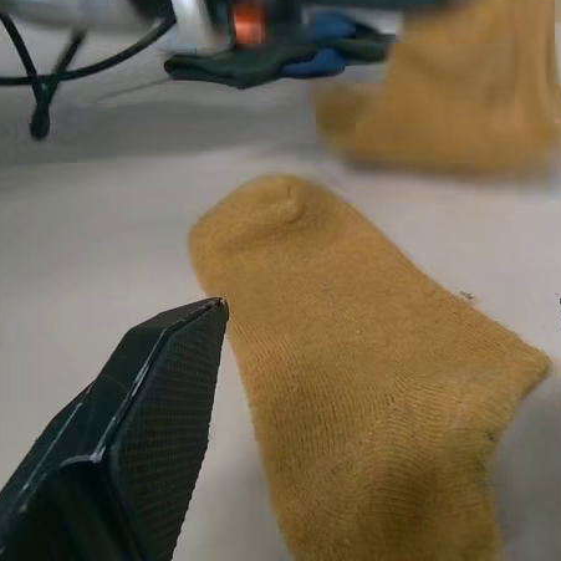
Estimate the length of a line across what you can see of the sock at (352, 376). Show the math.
Real size ≈ 8.4 cm
Edges: (252, 410), (502, 327)
Apparent size = √((502 - 252)² + (410 - 327)²) = 263 px
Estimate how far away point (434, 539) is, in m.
0.111
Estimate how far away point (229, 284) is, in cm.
18.1
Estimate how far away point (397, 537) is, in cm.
11.2
